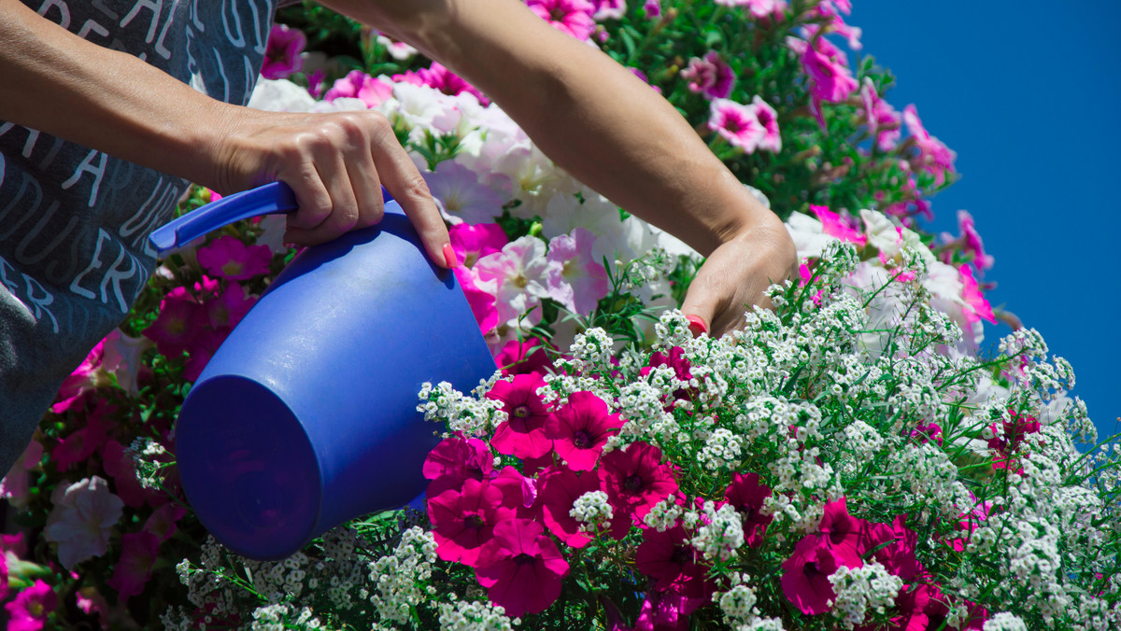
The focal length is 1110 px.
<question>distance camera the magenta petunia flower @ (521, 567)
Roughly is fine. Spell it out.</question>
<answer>sixty-one centimetres</answer>
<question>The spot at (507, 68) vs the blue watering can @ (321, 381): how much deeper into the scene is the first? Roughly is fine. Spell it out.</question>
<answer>twenty-six centimetres</answer>
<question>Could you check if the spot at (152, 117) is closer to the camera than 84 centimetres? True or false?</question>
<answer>true</answer>
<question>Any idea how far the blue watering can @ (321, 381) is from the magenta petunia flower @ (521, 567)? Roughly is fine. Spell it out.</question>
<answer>sixteen centimetres</answer>
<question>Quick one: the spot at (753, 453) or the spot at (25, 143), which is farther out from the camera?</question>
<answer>the spot at (25, 143)</answer>
